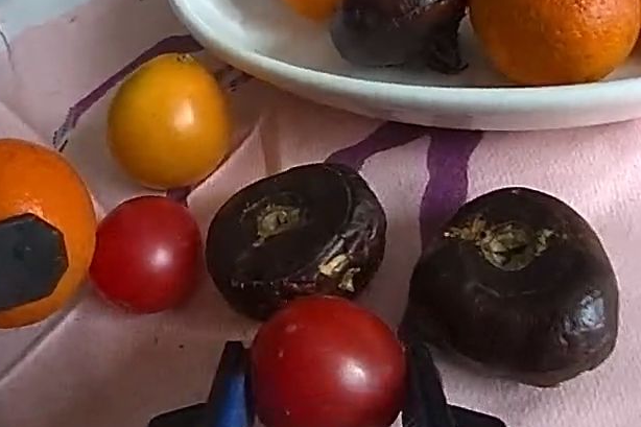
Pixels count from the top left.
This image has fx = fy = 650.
<question>First claim: the yellow-orange fruit at [166, 121] is nearer the camera than the red tomato at [328, 374]. Second claim: the red tomato at [328, 374] is nearer the camera than the yellow-orange fruit at [166, 121]. Which is true, the second claim or the first claim?</question>
<answer>the second claim</answer>
<question>To tow the yellow-orange fruit at [166, 121] further from the centre of the photo, which side of it should the rope be tied to, left or right?</question>
<answer>left</answer>
<question>Would shoving the yellow-orange fruit at [166, 121] leftward bring it closer to the middle of the picture?</question>
<answer>no</answer>
<question>To touch the yellow-orange fruit at [166, 121], would the camera have to travel farther than the red tomato at [328, 374] is from it?</question>
<answer>yes</answer>
